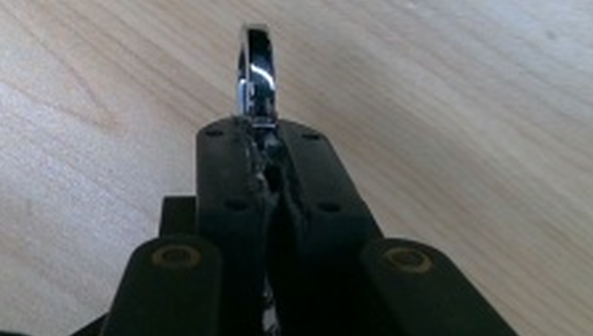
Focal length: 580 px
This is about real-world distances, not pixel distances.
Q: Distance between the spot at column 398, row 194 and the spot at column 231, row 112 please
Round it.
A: 2 inches
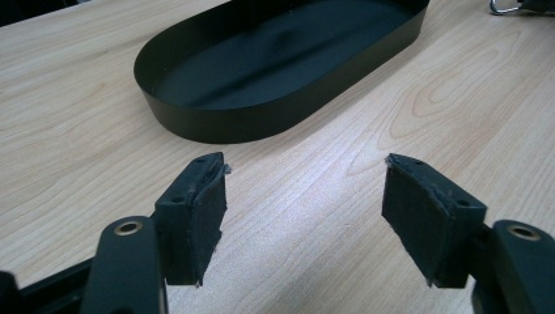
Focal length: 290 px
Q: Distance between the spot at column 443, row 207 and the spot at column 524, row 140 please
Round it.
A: 6 inches
